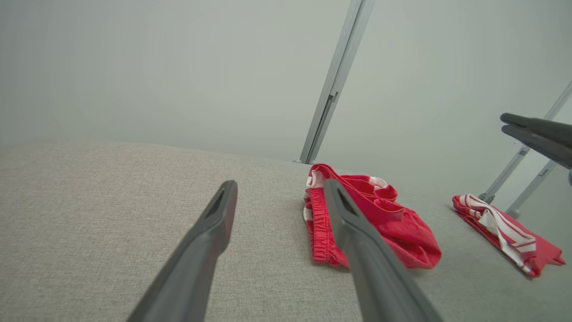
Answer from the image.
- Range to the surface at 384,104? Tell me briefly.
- Maybe 78.7 cm.
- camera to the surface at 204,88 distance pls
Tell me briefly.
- It's about 64.1 cm away.
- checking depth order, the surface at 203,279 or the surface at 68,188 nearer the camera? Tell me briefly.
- The surface at 203,279, by the look of it.
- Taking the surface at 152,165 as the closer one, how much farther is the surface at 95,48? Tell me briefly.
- Just about 17.6 cm.
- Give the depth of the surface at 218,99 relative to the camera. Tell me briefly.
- I'd estimate 66.4 cm.
